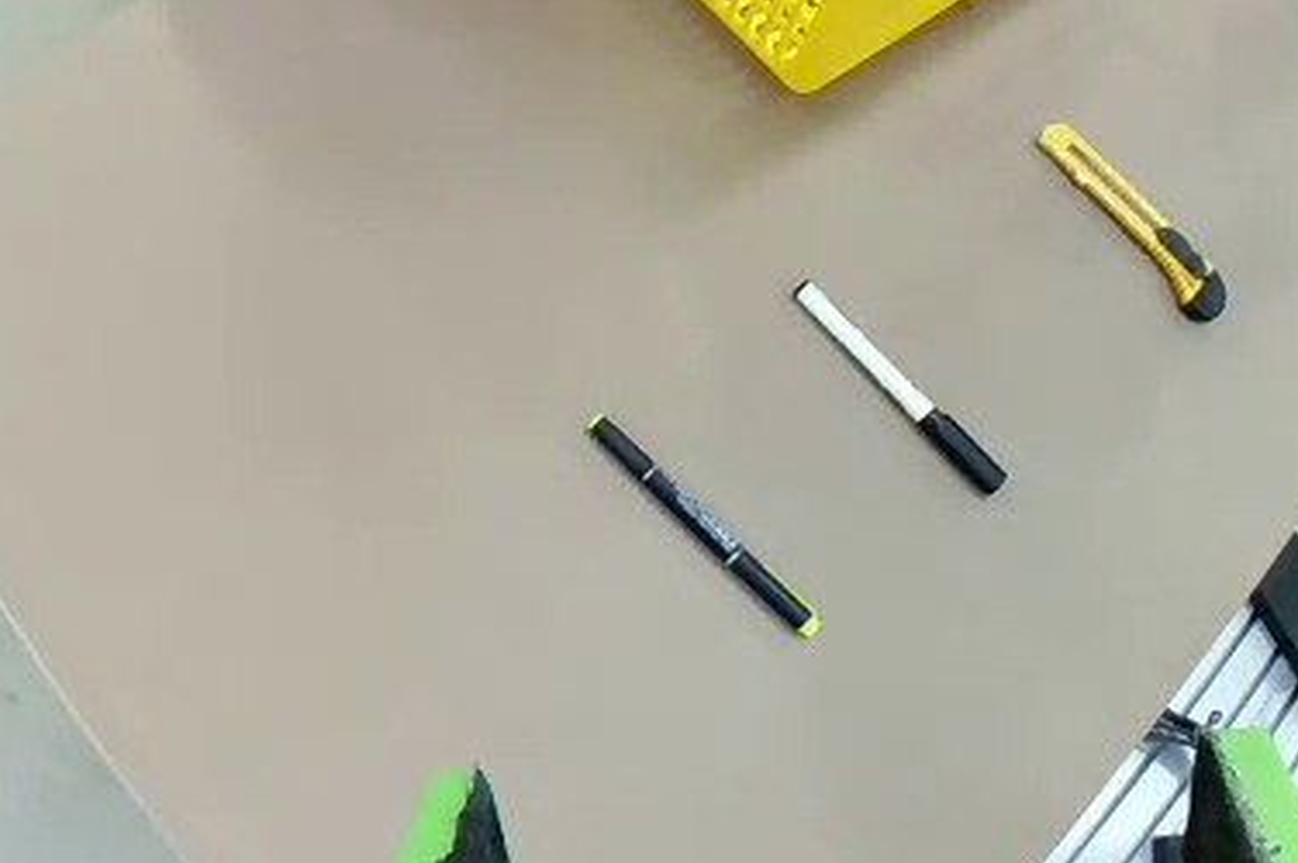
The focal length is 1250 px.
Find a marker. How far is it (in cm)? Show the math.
Pixel: (926, 415)
Opposite edges: (799, 288), (996, 485)
Apparent span = √((996 - 799)² + (485 - 288)²) = 279 px
Actual span ≈ 13.5 cm
Depth = focal length × actual span / apparent span = 1250 × 13.5 / 279 = 60.5 cm
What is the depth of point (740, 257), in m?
0.605
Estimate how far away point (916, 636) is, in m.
0.558
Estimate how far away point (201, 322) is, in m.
0.507
